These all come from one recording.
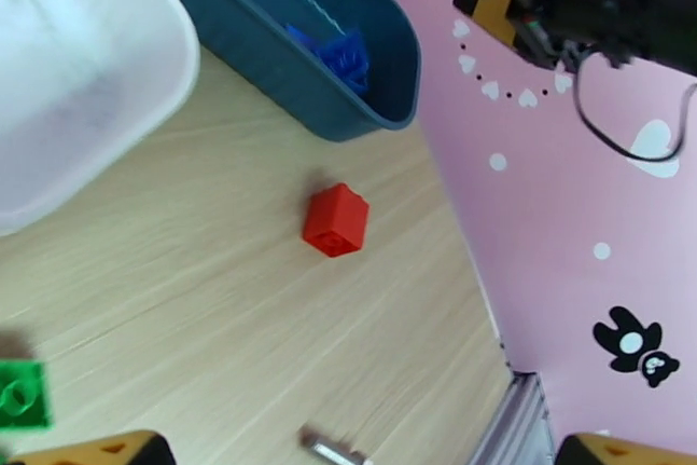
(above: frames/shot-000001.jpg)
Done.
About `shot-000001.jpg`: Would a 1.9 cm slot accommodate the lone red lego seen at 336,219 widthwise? Nope.
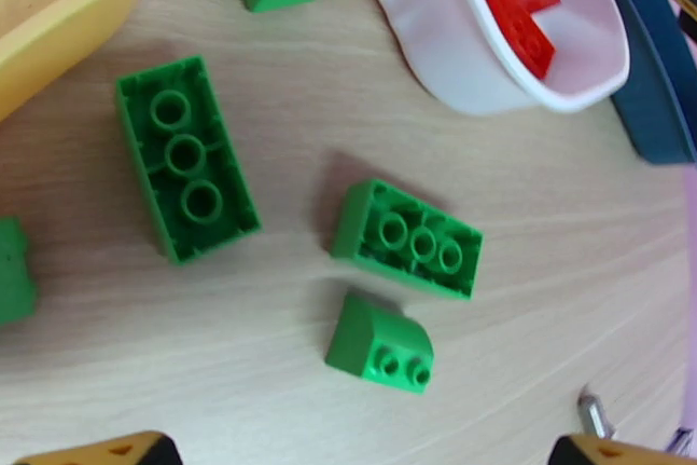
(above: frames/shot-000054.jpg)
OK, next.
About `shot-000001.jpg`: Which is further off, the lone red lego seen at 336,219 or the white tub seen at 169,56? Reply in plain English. The farther one is the lone red lego.
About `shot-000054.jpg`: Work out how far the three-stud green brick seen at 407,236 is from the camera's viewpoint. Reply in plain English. Approximately 18.1 cm.
